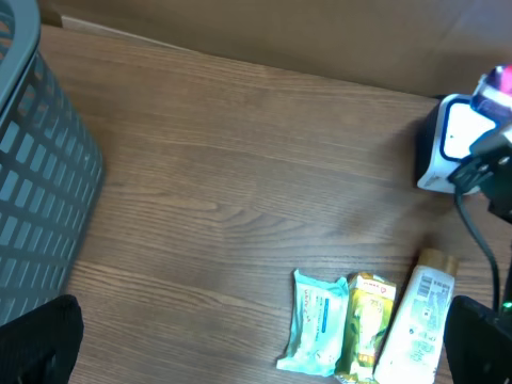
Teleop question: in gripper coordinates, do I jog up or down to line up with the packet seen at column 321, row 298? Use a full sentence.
In the gripper frame, pointing straight at the packet seen at column 321, row 298 requires the gripper to move down.
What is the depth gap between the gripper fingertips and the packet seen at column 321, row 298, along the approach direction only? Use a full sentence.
The forward offset of the packet seen at column 321, row 298 from the gripper's fingertips along the approach axis is 271 millimeters.
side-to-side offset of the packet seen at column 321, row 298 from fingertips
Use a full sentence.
Seen from the wrist camera, the packet seen at column 321, row 298 is offset from the fingertips by 83 millimeters to the right.
